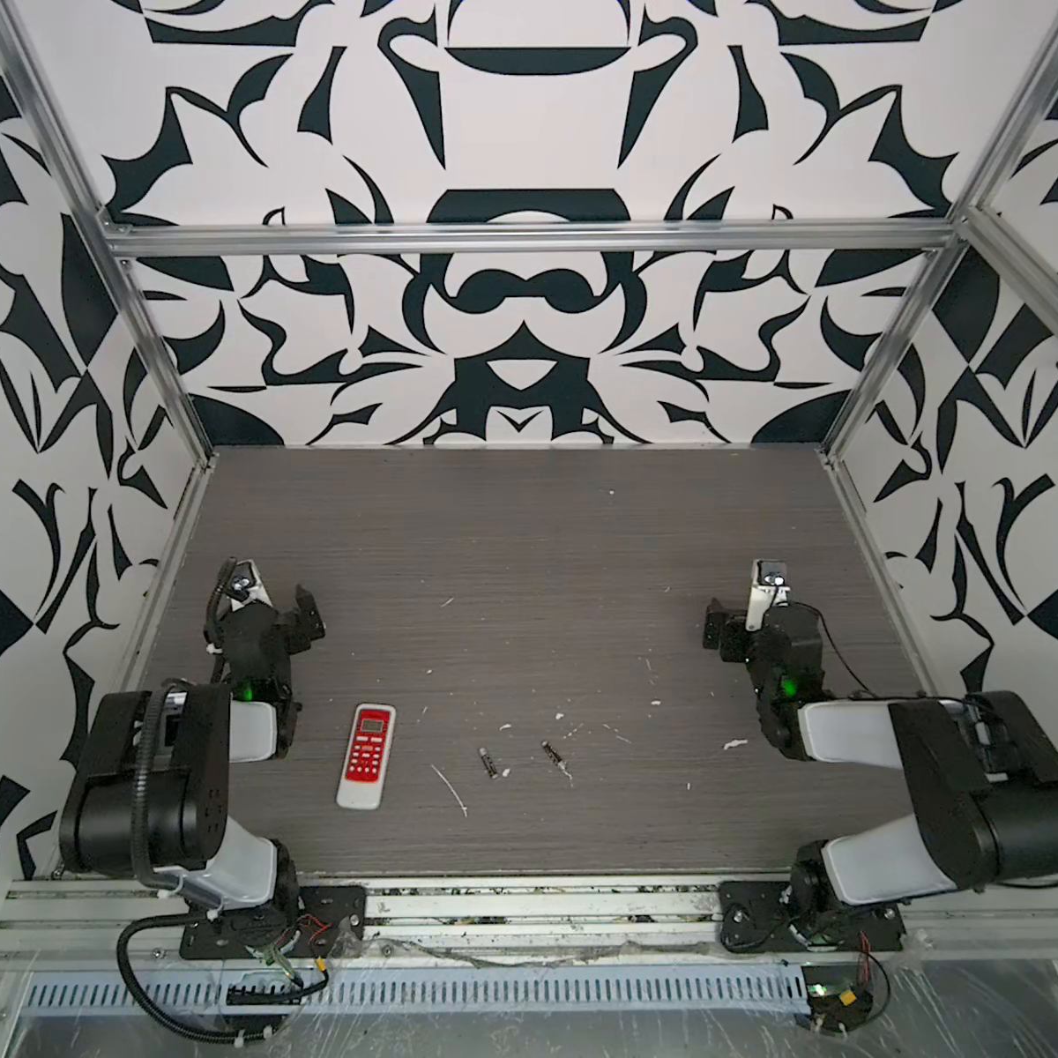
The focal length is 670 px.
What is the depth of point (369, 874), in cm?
80.1
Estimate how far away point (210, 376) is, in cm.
114.2
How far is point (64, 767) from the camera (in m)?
0.893
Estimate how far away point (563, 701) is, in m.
0.924
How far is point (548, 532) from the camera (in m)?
1.123
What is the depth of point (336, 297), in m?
1.038
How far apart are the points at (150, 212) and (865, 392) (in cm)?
116.0
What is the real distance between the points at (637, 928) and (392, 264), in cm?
92.7
